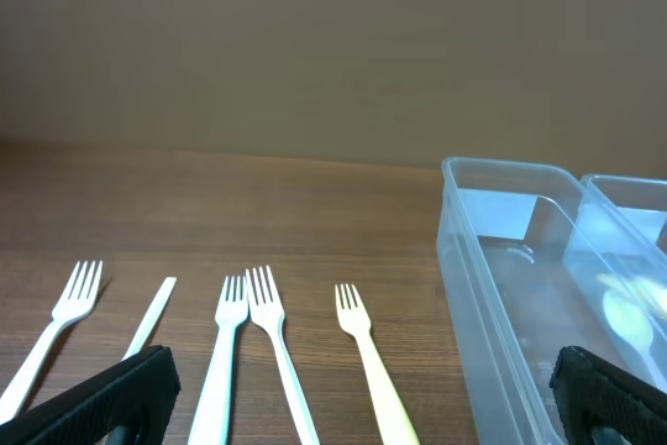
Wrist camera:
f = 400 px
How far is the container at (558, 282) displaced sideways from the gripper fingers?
Right 19.4 cm.
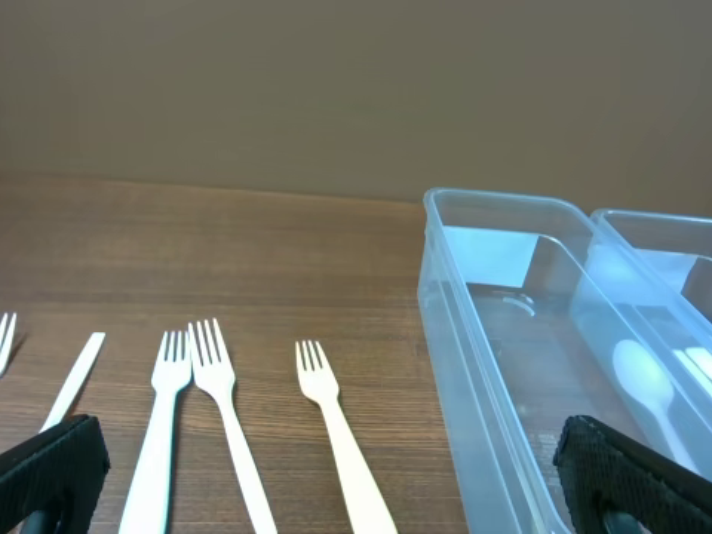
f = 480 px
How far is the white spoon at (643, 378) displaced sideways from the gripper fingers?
Right 21.6 cm.
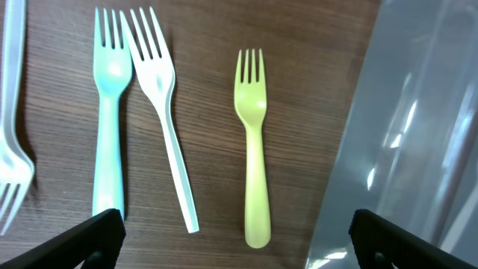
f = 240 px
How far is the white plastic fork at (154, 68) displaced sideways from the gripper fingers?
Left 6.1 cm.
